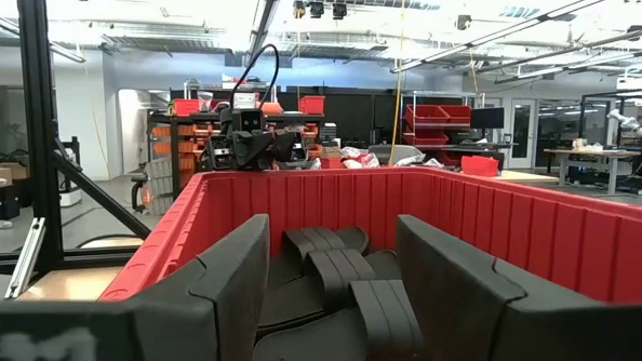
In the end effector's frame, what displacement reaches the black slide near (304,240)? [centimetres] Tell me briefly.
Looks like 0.1 centimeters left, 24.0 centimeters down and 37.2 centimeters forward.
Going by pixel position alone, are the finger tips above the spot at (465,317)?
Yes.
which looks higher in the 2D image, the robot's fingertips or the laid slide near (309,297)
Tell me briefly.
In the 2D image, the robot's fingertips appear higher than the laid slide near (309,297).
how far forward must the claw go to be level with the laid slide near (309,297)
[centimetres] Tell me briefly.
Roughly 26.8 centimeters.
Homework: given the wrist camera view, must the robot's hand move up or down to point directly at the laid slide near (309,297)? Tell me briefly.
Down, toward the laid slide near (309,297).
